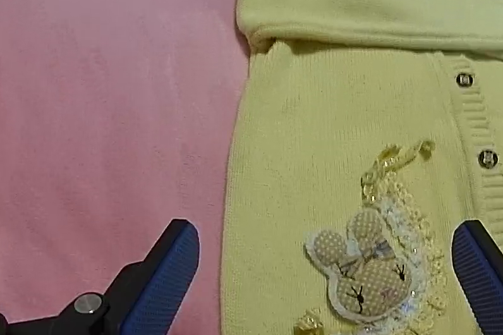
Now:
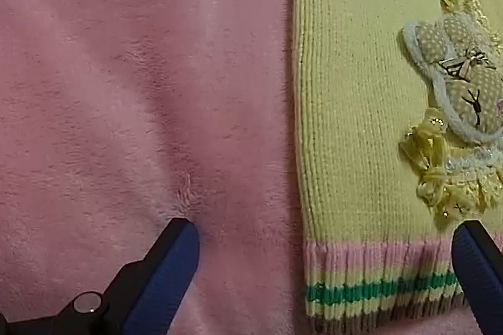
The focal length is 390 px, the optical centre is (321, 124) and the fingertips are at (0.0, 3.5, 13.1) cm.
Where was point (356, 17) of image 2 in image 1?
[270, 237]
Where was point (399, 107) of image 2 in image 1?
[298, 301]
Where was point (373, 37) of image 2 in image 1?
[282, 251]
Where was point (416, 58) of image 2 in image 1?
[316, 262]
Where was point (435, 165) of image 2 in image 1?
out of view
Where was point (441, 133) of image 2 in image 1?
[316, 327]
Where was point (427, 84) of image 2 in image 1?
[326, 279]
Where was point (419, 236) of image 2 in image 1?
out of view
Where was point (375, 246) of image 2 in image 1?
out of view
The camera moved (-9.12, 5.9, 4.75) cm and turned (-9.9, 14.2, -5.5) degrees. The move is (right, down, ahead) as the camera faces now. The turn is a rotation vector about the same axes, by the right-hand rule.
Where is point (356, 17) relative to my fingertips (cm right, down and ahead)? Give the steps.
Match in image 1: (270, 237)
Lens distortion: small
With the camera's turn undone = (270, 237) rotated by (9.9, -14.2, 5.5) degrees = (162, 161)
Parallax in x = 162 − 356 = -194 px
Pixels from centre = 162 − 321 = -159 px
Depth = (focal length × move right − pixels from centre × move ahead) ÷ parallax = (390 × (-9.12) − (-159) × 4.75) ÷ (-194) = (-3556.8 − (-755.25)) ÷ (-194) = -2801.55 ÷ (-194) = 14.4 cm
Right of the camera = (x − centre x) × depth ÷ focal length = (356 − 321) × 14.4 ÷ 390 = 1.3 cm
Down from the camera = (y − centre y) × depth ÷ focal length = (17 − 124) × 14.4 ÷ 390 = -4.0 cm
Offset = (right, down, depth) − fingertips = (1.3, -4.0, 14.4) − (0.0, 3.5, 13.1) = (1.3, -7.5, 1.3) cm
Would closing now pinch that exact spot? no
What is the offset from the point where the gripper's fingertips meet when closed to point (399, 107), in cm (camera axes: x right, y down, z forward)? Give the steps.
Match in image 1: (298, 301)
Lens distortion: large, but it has little effect on this depth
With the camera's turn undone = (298, 301) rotated by (9.9, -14.2, 5.5) degrees = (188, 224)
Parallax in x = 188 − 399 = -211 px
Pixels from centre = 188 − 321 = -133 px
Depth = (focal length × move right − pixels from centre × move ahead) ÷ parallax = (390 × (-9.12) − (-133) × 4.75) ÷ (-211) = (-3556.8 − (-631.75)) ÷ (-211) = -2925.05 ÷ (-211) = 13.9 cm
Right of the camera = (x − centre x) × depth ÷ focal length = (399 − 321) × 13.9 ÷ 390 = 2.8 cm
Down from the camera = (y − centre y) × depth ÷ focal length = (107 − 124) × 13.9 ÷ 390 = -0.6 cm
Offset = (right, down, depth) − fingertips = (2.8, -0.6, 13.9) − (0.0, 3.5, 13.1) = (2.8, -4.1, 0.8) cm
Would closing now pinch that exact spot? no
